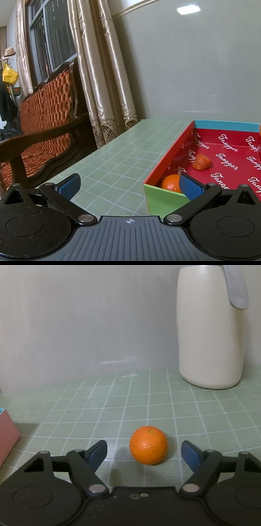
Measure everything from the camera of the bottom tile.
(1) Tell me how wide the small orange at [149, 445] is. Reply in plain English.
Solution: About 1.4 inches across.
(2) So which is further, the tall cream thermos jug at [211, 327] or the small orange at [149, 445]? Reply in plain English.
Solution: The tall cream thermos jug, it's more distant.
